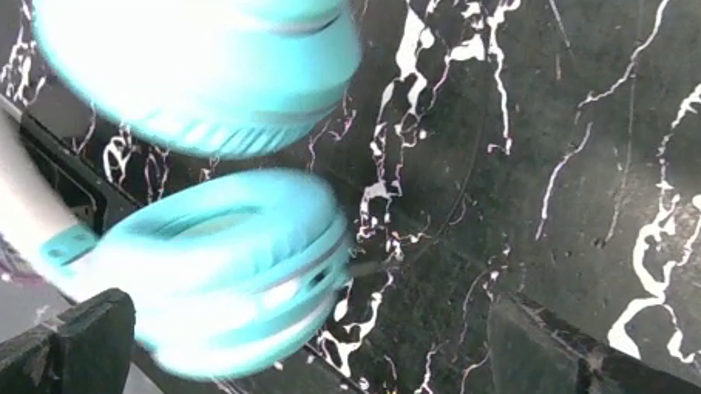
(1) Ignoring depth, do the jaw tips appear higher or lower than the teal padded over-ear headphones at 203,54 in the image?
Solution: Lower
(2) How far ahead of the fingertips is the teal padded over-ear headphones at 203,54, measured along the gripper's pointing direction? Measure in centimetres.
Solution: 5.0 cm
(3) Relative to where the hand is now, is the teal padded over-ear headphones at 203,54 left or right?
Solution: Left
